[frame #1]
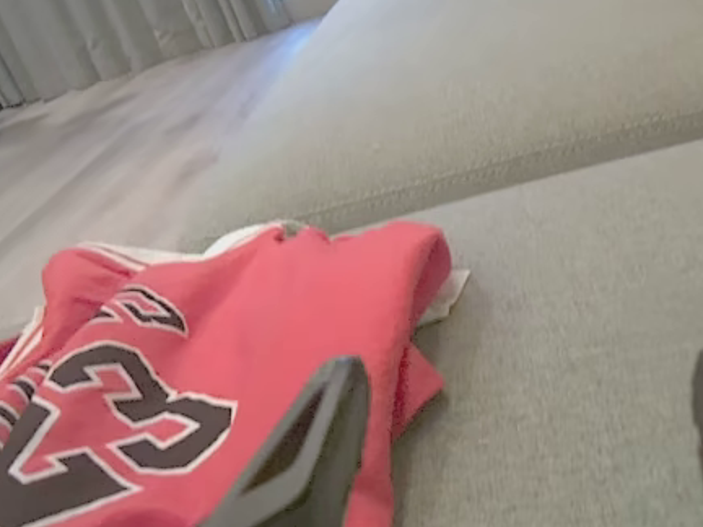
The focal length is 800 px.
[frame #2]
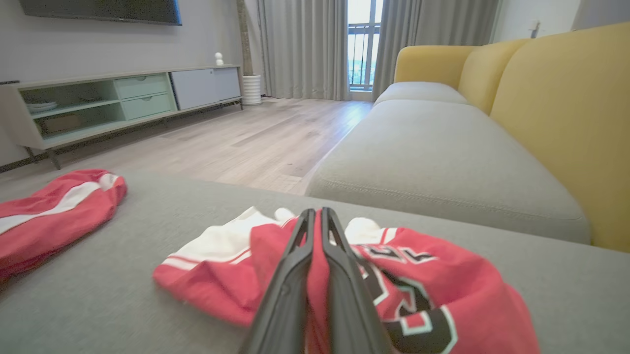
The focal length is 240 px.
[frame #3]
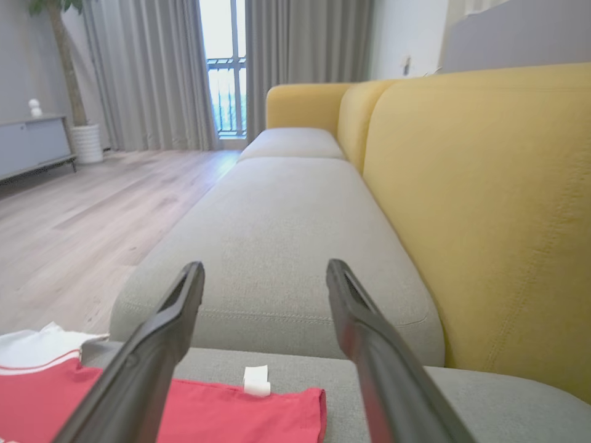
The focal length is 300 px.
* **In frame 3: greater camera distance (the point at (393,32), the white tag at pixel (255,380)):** The point at (393,32).
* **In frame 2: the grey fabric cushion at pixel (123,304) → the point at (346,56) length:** 362.6cm.
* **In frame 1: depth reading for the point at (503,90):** 63.8cm.
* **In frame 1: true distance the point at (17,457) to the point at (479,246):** 20.3cm.
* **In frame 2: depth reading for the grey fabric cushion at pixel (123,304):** 21.2cm.
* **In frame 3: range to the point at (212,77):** 336.0cm.
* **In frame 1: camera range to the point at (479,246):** 36.9cm.
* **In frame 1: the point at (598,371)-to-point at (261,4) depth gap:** 342.1cm.
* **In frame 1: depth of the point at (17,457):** 25.8cm.
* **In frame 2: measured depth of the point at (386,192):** 49.3cm.
